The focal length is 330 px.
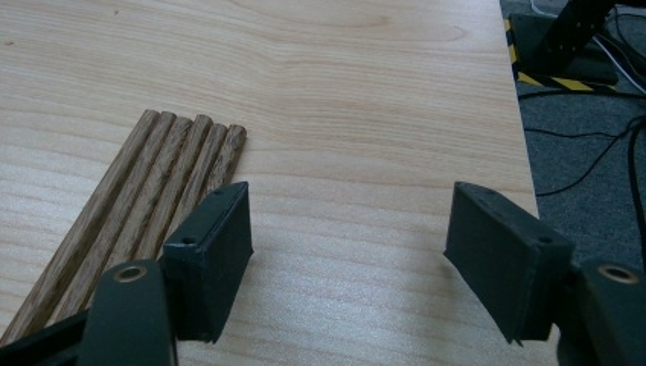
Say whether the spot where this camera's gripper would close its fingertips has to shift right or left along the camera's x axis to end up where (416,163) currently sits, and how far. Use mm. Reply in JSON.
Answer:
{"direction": "right", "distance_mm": 29}

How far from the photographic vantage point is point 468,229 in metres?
0.083

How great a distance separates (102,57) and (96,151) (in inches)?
2.28

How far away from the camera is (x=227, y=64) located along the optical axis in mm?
156

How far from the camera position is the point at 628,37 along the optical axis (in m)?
1.163

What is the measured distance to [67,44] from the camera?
160mm

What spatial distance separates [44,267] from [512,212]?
0.450ft

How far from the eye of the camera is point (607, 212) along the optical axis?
32.37 inches

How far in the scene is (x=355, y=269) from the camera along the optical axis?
0.108 metres

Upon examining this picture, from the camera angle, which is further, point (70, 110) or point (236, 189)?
point (70, 110)

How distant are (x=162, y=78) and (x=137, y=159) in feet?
0.163

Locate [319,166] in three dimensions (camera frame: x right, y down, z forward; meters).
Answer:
(-0.001, -0.006, 0.128)

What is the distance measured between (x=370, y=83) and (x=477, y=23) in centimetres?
8.0

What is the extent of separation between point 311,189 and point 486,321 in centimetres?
7.1

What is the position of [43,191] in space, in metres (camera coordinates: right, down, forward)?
(-0.101, 0.003, 0.119)

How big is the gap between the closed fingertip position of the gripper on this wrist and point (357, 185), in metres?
0.014

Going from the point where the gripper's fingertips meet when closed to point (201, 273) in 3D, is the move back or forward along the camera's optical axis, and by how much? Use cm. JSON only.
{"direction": "back", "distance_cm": 4.9}

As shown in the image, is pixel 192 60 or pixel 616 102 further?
pixel 616 102

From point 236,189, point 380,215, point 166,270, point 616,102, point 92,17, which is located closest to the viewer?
point 166,270

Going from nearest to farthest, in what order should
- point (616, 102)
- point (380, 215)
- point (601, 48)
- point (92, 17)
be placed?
1. point (380, 215)
2. point (92, 17)
3. point (616, 102)
4. point (601, 48)

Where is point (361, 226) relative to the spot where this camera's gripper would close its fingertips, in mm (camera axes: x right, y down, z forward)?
(5, 9, 4)

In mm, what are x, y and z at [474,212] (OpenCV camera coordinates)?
(37, 7, 80)

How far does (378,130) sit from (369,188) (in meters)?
0.029

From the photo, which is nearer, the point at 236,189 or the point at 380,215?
the point at 236,189

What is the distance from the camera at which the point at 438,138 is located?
0.452 feet

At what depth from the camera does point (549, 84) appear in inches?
41.01

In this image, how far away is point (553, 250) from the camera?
0.203 feet
